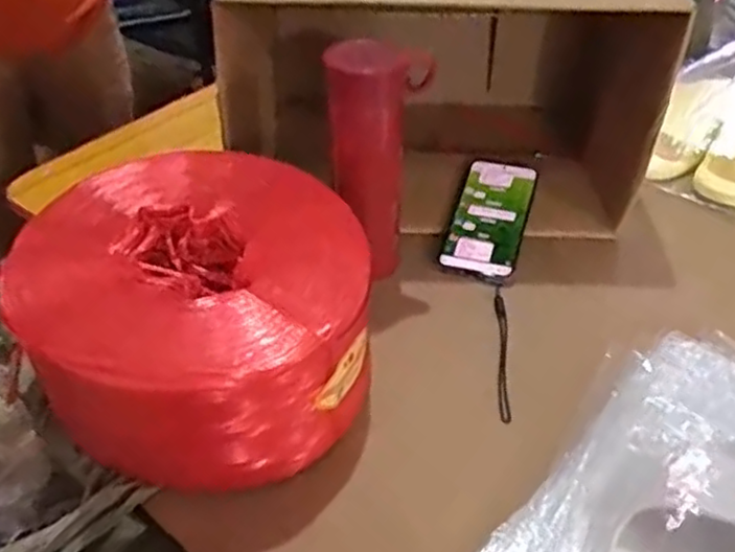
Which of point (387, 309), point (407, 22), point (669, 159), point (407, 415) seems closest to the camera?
point (407, 415)

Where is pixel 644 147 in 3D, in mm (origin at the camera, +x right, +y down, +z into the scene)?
(269, -124, 701)

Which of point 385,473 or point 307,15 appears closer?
point 385,473

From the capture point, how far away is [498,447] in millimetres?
561

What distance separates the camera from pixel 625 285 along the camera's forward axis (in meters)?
0.70

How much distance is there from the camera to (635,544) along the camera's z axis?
0.45 meters

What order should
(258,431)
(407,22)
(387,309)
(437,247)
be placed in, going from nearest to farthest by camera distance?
(258,431) < (387,309) < (437,247) < (407,22)

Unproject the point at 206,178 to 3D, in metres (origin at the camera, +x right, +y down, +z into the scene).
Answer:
(-0.138, -0.084, 0.618)

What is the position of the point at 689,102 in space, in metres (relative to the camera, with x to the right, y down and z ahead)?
(0.377, -0.202, 0.846)

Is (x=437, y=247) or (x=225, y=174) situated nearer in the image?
(x=225, y=174)

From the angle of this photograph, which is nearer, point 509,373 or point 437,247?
point 509,373

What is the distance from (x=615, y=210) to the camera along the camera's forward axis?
743mm

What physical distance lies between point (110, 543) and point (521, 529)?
29.3 centimetres

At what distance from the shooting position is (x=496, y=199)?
0.77 m

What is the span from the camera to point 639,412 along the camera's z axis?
0.57m

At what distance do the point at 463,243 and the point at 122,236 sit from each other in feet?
1.11

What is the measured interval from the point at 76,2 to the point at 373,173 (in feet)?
1.87

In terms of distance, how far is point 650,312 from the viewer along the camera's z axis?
26.70 inches

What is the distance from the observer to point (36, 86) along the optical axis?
3.393 feet

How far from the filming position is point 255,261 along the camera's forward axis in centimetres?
54.7

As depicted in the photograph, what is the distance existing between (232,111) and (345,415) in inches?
13.07

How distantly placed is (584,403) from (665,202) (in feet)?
1.07

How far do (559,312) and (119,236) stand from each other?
399 millimetres
